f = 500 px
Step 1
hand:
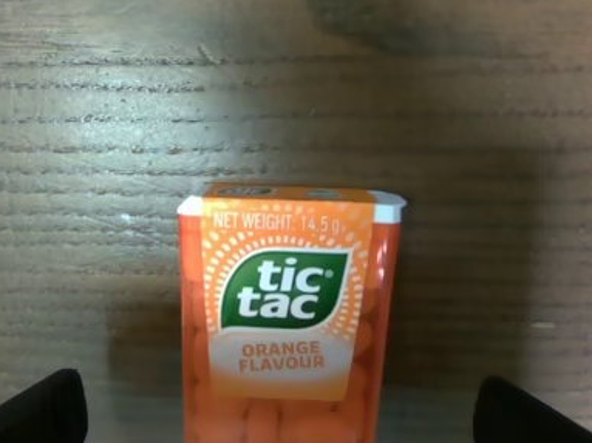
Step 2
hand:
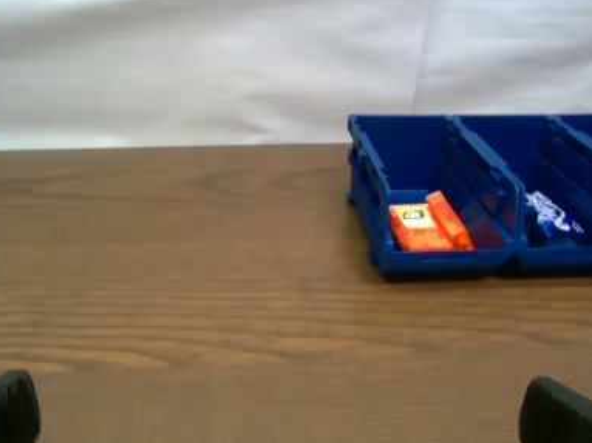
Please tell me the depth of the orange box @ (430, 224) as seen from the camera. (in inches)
16.0 inches
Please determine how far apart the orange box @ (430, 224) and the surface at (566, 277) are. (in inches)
4.6 inches
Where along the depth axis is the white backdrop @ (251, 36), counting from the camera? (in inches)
21.7 inches
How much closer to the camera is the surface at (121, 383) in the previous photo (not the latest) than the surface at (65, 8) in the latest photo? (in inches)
16.8 inches
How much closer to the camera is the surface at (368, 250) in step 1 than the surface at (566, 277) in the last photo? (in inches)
12.8 inches
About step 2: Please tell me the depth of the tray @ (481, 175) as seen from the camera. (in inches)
16.1 inches
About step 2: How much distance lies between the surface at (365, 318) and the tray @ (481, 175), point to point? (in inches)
6.0 inches
